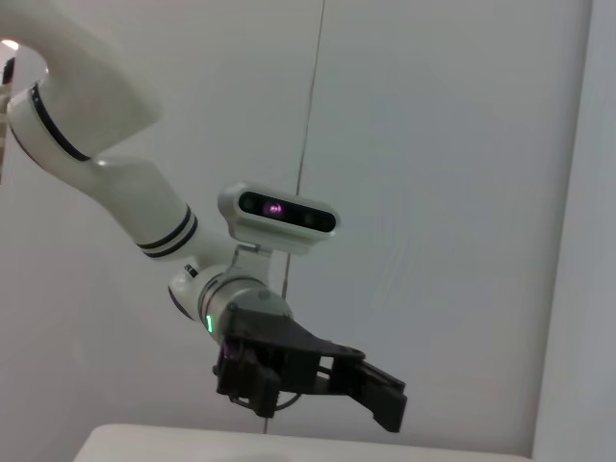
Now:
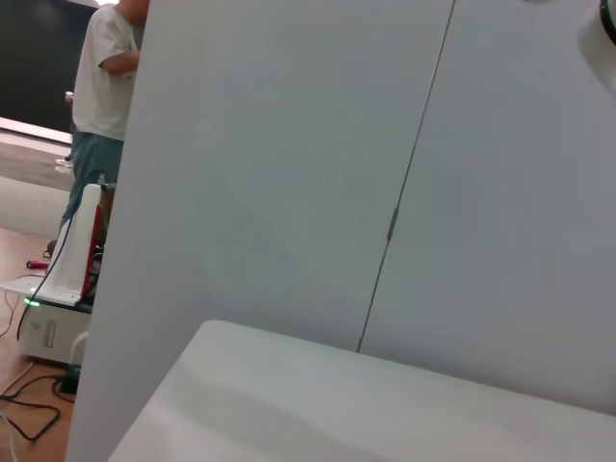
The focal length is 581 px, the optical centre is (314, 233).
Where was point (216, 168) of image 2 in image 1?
[94, 263]
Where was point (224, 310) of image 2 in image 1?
[119, 410]
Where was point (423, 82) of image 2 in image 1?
[294, 157]
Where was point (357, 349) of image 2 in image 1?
[263, 431]
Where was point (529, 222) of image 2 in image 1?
[412, 278]
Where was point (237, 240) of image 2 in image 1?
[125, 334]
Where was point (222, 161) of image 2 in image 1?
[101, 254]
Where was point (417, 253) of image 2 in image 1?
[311, 322]
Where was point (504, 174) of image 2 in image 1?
[382, 235]
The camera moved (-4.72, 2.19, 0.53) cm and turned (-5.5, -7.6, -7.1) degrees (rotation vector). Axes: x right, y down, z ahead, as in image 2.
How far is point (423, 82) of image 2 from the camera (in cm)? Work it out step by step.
Same point in image 1: (294, 157)
Lens distortion: small
Corrected for the turn = (294, 157) rotated by (5.5, 7.6, 7.1) degrees = (385, 102)
Parallax in x = 385 - 423 = -38 px
Pixels from centre = 385 - 314 = 71 px
Depth = (focal length * move right - pixels from centre * move ahead) / parallax = (581 * (-4.72) - 71 * 0.53) / (-38) = (-2742.32 - 37.63) / (-38) = -2779.95 / (-38) = 73.2 cm
